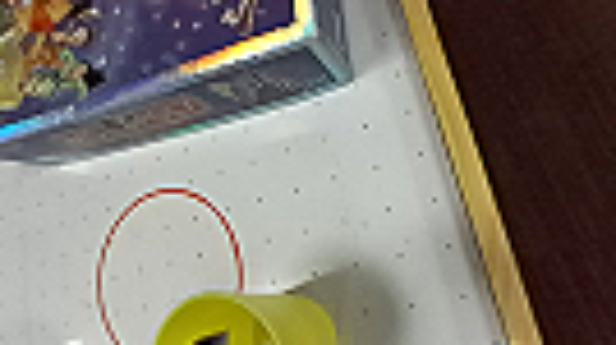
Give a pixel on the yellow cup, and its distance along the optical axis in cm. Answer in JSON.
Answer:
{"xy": [250, 338], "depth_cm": 24.4}

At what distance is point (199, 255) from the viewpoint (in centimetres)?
27.7

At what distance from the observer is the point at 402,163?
0.758 ft

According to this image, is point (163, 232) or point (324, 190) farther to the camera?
point (163, 232)

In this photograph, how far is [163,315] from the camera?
11.11 inches

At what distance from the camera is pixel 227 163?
0.916 feet

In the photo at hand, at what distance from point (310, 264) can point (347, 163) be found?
2.49 inches

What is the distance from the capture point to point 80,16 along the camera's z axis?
0.867 feet

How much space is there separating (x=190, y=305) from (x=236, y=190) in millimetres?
97

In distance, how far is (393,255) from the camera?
0.739 feet

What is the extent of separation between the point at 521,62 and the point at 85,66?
917 millimetres

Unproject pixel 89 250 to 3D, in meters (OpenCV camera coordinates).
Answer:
(-0.169, 0.060, 0.319)

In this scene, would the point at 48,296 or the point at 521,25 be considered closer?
the point at 48,296

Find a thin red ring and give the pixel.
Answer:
(163, 269)

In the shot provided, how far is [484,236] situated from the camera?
0.642 feet

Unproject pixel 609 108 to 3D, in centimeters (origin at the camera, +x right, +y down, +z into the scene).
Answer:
(60.7, -13.0, 84.4)

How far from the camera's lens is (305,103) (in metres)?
0.26

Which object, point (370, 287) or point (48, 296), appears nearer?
point (370, 287)

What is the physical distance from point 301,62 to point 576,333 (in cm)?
87.9
